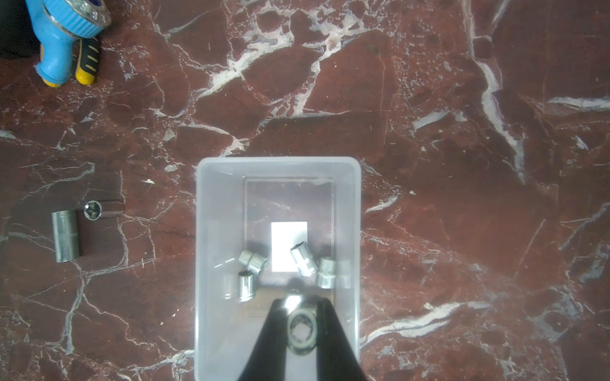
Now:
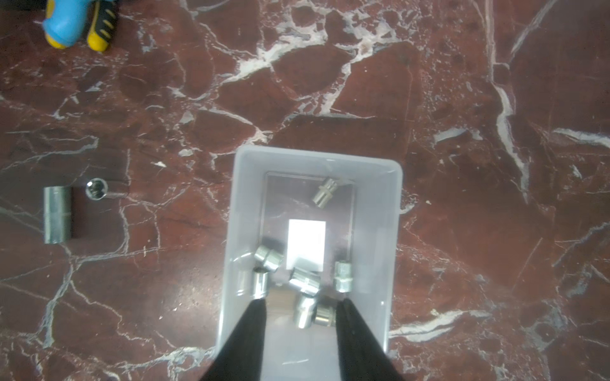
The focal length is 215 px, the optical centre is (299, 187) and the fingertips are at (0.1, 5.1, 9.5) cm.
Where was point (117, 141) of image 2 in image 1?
[111, 164]
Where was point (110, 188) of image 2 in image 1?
[105, 208]
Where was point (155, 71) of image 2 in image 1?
[137, 96]
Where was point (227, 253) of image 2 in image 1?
[197, 262]
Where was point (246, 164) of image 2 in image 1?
[210, 176]
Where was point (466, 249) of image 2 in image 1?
[458, 238]
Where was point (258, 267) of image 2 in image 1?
[244, 270]
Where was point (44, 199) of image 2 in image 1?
[53, 223]
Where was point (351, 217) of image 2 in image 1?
[332, 215]
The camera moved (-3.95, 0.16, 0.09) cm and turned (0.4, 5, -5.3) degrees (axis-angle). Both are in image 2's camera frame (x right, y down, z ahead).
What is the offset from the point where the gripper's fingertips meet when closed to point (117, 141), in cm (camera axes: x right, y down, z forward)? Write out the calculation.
In image 1: (111, 164)
Lens distortion: small
With the camera's turn undone = (111, 164) rotated by (-0.4, -5, 5.3) degrees = (79, 144)
Parallax in x = 79 - 117 = -38 px
Pixels from centre = 79 - 299 = -220 px
Depth = (focal length * move right - pixels from centre * move ahead) / parallax = (215 * (-3.95) - (-220) * 0.09) / (-38) = (-849.25 - (-19.8)) / (-38) = -829.45 / (-38) = 21.8 cm
Right of the camera: about -18.5 cm
Down from the camera: about -4.4 cm
Offset = (right, down, depth) - fingertips = (-18.5, -4.4, 21.8) - (0.1, 5.1, 9.5) = (-18.6, -9.5, 12.3) cm
Between the fingers? no
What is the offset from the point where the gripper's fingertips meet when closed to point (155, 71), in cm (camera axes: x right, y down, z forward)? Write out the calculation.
In image 1: (137, 96)
Lens distortion: small
With the camera's turn undone = (137, 96) rotated by (-0.4, -5, 5.3) degrees = (116, 75)
Parallax in x = 116 - 155 = -39 px
Pixels from centre = 116 - 299 = -183 px
Depth = (focal length * move right - pixels from centre * move ahead) / parallax = (215 * (-3.95) - (-183) * 0.09) / (-39) = (-849.25 - (-16.47)) / (-39) = -832.78 / (-39) = 21.4 cm
Right of the camera: about -14.4 cm
Down from the camera: about -10.8 cm
Offset = (right, down, depth) - fingertips = (-14.4, -10.8, 21.4) - (0.1, 5.1, 9.5) = (-14.5, -15.9, 11.9) cm
Between the fingers? no
